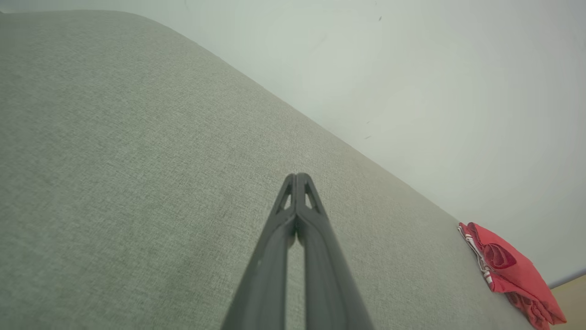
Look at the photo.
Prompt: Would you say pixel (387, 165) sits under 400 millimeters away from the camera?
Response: No

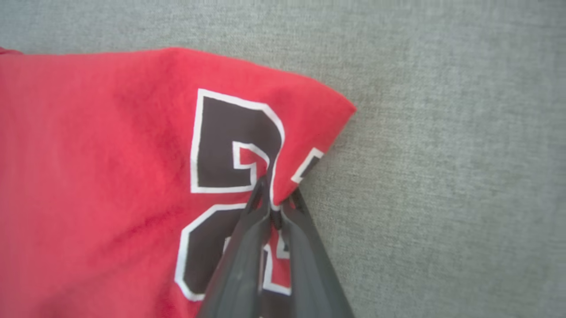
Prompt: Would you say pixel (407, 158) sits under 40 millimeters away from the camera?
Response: No

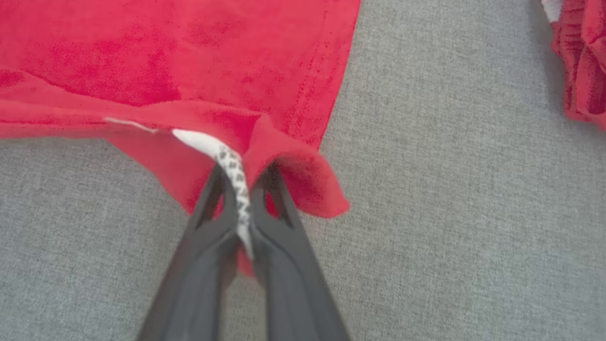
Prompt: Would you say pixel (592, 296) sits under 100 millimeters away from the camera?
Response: No

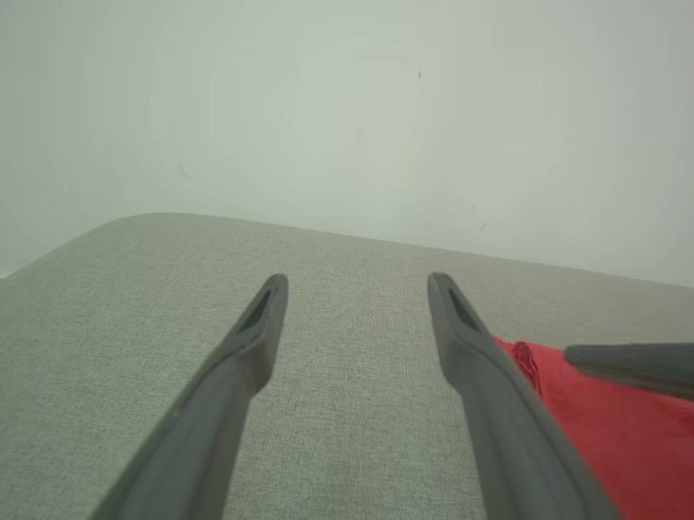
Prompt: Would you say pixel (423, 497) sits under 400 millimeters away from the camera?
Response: Yes

